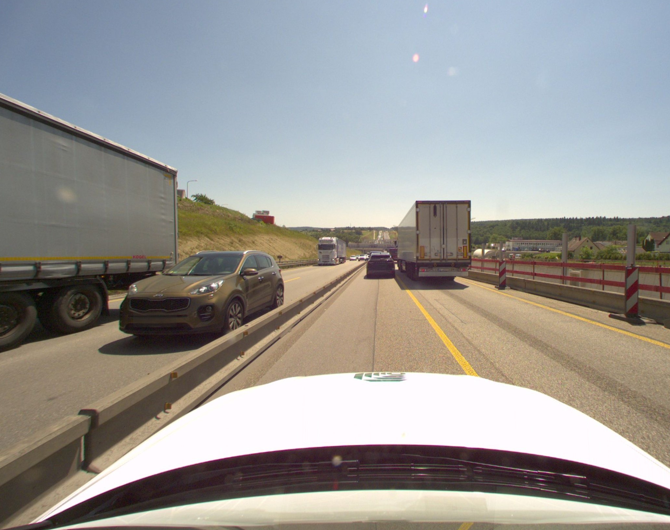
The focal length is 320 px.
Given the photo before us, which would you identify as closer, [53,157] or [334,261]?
[53,157]

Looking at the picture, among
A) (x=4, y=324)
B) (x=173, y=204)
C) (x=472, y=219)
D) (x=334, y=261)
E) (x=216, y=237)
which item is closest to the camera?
(x=4, y=324)

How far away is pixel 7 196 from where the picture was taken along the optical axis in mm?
5739

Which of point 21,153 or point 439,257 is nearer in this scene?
point 21,153

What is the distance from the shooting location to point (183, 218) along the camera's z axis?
1030cm

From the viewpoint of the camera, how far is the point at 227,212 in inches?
2869

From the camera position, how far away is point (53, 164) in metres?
6.41

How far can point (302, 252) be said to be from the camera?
67.4 meters

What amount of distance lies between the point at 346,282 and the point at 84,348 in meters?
12.0

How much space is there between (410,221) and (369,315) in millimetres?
10440

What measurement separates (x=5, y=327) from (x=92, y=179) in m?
3.02

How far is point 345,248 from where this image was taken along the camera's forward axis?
58.2 meters

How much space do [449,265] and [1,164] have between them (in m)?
15.2

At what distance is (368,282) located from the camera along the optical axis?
16.7m

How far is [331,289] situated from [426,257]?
16.7 ft

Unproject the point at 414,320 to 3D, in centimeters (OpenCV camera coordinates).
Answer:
(180, 121, 691)

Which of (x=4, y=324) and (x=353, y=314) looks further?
(x=353, y=314)

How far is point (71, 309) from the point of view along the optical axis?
6.76m

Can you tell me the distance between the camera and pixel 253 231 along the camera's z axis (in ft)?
178

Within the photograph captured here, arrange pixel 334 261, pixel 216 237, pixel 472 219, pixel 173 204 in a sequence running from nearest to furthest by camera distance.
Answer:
pixel 173 204, pixel 472 219, pixel 216 237, pixel 334 261

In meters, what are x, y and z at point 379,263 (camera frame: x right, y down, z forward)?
(2.76, -0.09, 18.81)

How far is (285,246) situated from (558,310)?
55611mm

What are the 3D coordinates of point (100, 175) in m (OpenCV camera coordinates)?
(-4.90, -1.88, 7.39)
